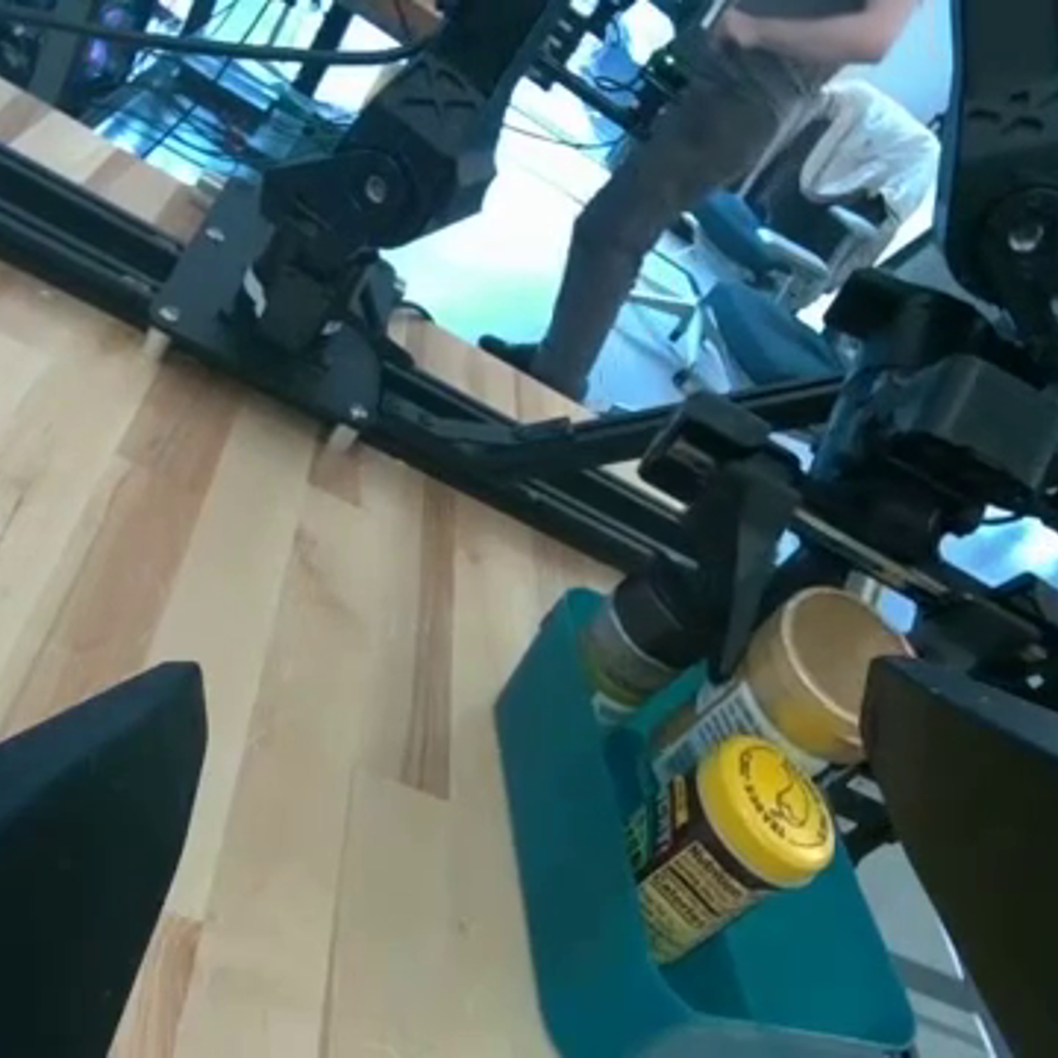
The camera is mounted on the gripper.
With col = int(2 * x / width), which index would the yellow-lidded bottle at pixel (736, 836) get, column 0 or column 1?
Column 1
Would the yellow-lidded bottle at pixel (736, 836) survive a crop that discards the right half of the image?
No
